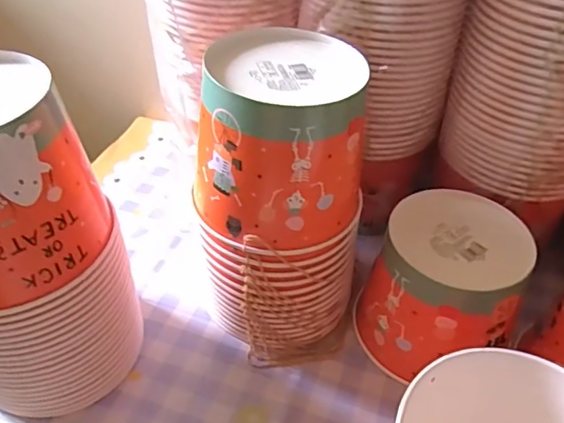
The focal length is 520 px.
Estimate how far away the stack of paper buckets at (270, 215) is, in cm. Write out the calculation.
Edge pixels: (282, 26), (262, 364)
Actual size: about 32.1 cm
Size in the image = sqrt((282 - 262)^2 + (364 - 26)^2) = 339 px
Distance from the camera = focal length * actual size / size in the image = 520 * 32.1 / 339 = 49.2 cm
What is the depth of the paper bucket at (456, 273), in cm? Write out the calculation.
Edge pixels: (479, 195), (404, 383)
Actual size: about 19.8 cm
Size in the image = sqrt((479 - 404)^2 + (383 - 195)^2) = 202 px
Distance from the camera = focal length * actual size / size in the image = 520 * 19.8 / 202 = 51.0 cm
